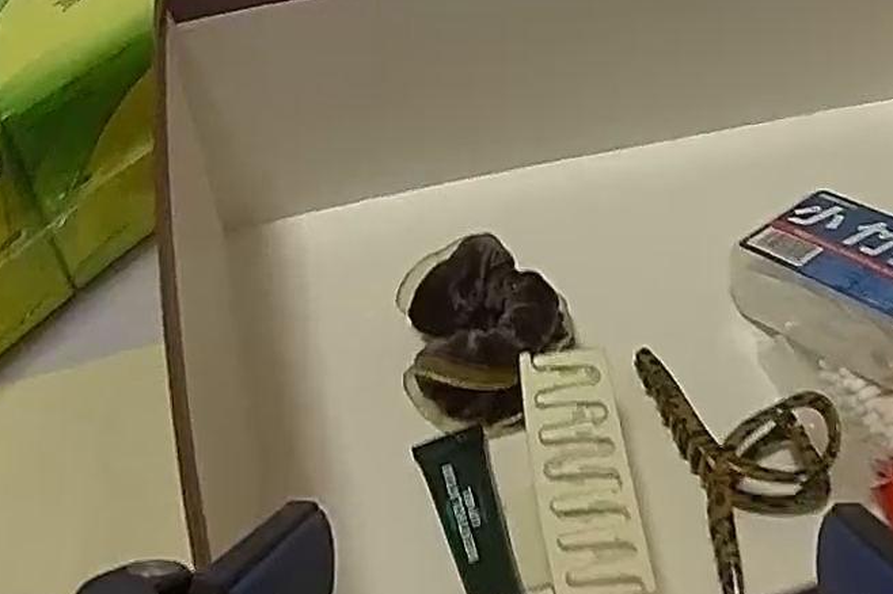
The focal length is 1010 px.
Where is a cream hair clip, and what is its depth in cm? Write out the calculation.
Location: (591, 514)
Endpoints: (536, 508), (638, 487)
Size in the image = √((638 - 536)² + (508 - 487)²) = 104 px
Actual size ≈ 3.0 cm
Depth = focal length × actual size / size in the image = 1010 × 3.0 / 104 = 29.1 cm
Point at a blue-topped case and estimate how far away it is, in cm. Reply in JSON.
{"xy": [848, 271], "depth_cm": 33.7}
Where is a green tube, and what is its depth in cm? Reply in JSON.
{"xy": [471, 544], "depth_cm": 30.8}
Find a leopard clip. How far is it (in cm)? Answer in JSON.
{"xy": [736, 460], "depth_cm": 31.3}
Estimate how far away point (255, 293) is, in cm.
37.4
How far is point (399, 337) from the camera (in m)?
0.366
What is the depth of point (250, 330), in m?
0.360
